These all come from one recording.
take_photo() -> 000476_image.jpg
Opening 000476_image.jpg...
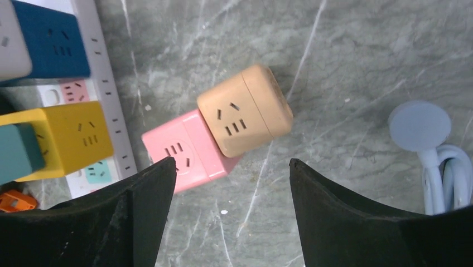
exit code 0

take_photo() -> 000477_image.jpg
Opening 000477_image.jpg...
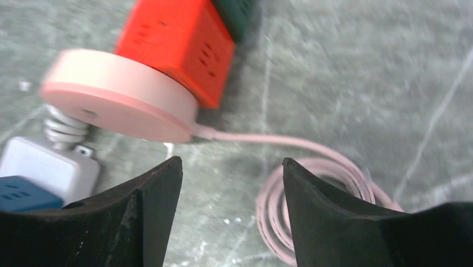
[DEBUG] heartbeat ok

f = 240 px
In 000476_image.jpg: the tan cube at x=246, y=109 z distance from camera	7.0 in.
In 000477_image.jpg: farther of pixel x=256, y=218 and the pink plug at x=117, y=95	Pixel x=256, y=218.
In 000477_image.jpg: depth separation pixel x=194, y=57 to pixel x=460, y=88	1.7 in.
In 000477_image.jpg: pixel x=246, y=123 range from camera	8.7 in.
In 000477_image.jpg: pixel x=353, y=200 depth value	3.2 in.
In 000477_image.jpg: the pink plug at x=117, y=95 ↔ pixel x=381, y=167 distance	8.1 in.
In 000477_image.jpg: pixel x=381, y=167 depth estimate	8.0 in.
